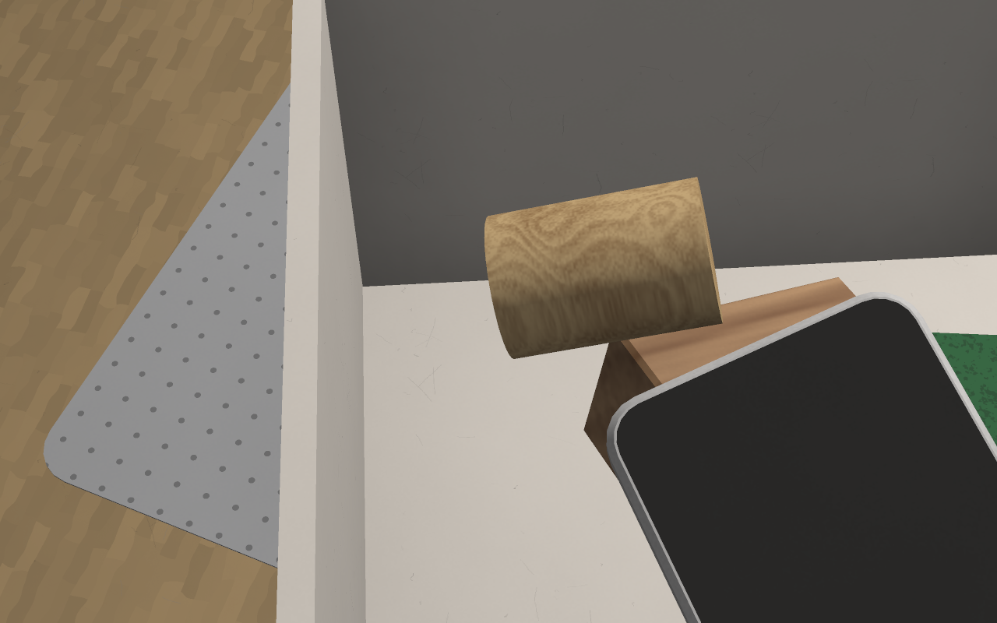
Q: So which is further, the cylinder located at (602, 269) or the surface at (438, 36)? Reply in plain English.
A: The surface at (438, 36) lies farther out.
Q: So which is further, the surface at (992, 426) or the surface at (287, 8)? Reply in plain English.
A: The surface at (287, 8) lies farther out.
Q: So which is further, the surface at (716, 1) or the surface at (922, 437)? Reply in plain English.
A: The surface at (716, 1) lies farther out.
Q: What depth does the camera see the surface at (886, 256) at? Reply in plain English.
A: Approximately 43.8 centimeters.
